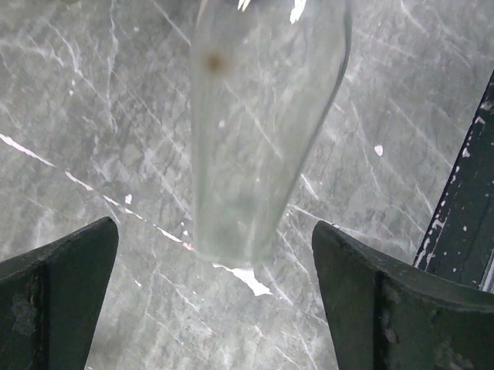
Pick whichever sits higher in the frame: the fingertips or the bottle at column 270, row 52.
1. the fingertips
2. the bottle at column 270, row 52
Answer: 2. the bottle at column 270, row 52
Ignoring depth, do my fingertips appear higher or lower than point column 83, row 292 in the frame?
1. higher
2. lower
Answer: 1. higher
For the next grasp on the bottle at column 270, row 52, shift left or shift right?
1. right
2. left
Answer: 1. right
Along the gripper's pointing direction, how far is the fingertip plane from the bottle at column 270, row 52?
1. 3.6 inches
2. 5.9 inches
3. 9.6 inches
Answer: 3. 9.6 inches
